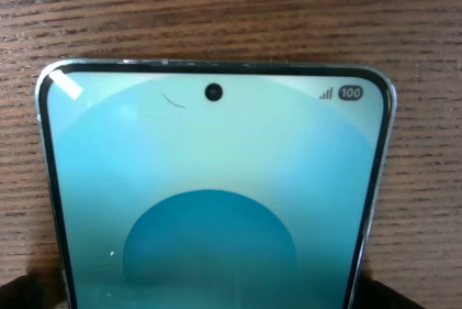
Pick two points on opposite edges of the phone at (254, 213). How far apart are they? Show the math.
Actual size ≈ 7.1 cm
Opposite edges: (54, 213), (371, 213)
Size in pixels = 371 - 54 = 317 px
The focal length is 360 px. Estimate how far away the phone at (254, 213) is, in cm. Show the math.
Distance from the camera = focal length × actual size / size in pixels = 360 × 7.1 / 317 = 8.1 cm
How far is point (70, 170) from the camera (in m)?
0.07
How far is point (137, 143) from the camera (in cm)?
7.3
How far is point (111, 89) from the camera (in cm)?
6.9
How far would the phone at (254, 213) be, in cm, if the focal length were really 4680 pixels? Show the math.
Distance from the camera = focal length × actual size / size in pixels = 4680 × 7.1 / 317 = 104.8 cm
